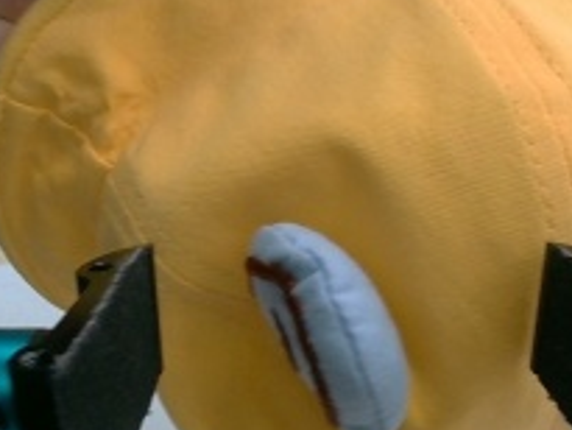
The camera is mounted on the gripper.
range to the hat at (364, 107) (cm): 12.1
depth of the spot at pixel (177, 96) (cm): 14.3
the spot at pixel (352, 322) z distance from camera (cm): 10.4
